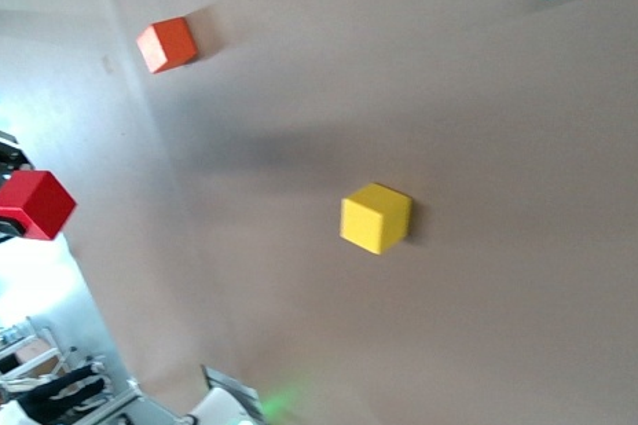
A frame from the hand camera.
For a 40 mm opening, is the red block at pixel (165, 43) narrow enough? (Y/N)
N
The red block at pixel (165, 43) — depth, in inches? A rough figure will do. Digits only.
26
